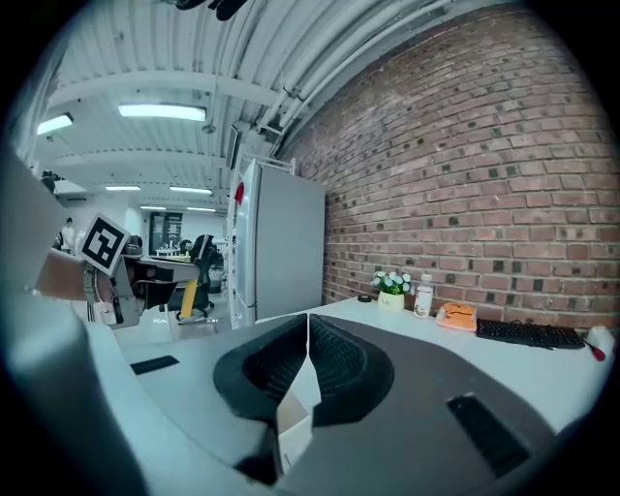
**Check the photo: how much farther is the point at [250, 115] than the yellow handle at [189, 296]?
1) 46.5 cm
2) 80.6 cm
3) 242.1 cm
4) 139.7 cm**
4) 139.7 cm

**Would the point at [327, 136] be more than 200 cm from the camera in this shot?
1) Yes
2) No**
2) No

**Say which is more distant from the camera: the point at [419, 224] or the point at [378, 217].
1) the point at [419, 224]
2) the point at [378, 217]**
2) the point at [378, 217]

**From the yellow handle at [189, 296], how far is the point at [327, 136]?
1) 144.8 cm
2) 280.3 cm
3) 74.8 cm
4) 542.6 cm**
1) 144.8 cm

**What depth does the camera see the point at [407, 302] at?
1) 107.0 cm
2) 59.0 cm
3) 351.2 cm
4) 193.8 cm**
2) 59.0 cm

